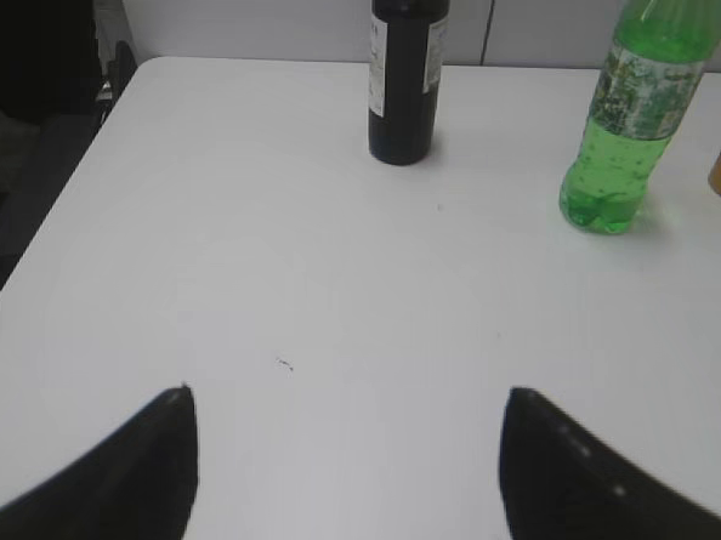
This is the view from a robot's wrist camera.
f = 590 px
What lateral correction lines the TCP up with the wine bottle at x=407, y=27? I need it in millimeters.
right by 47
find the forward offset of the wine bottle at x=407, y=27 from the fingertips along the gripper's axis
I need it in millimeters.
367
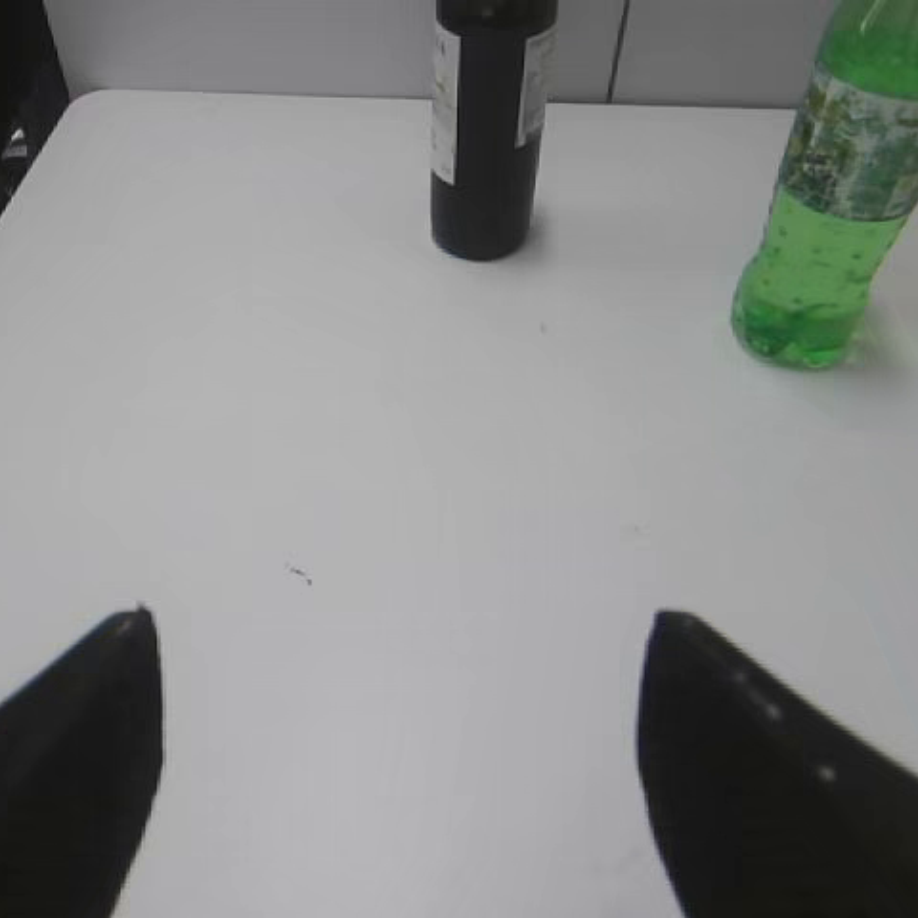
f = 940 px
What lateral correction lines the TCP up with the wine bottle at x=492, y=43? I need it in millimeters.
right by 47
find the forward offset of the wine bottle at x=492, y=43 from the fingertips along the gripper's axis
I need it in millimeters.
367
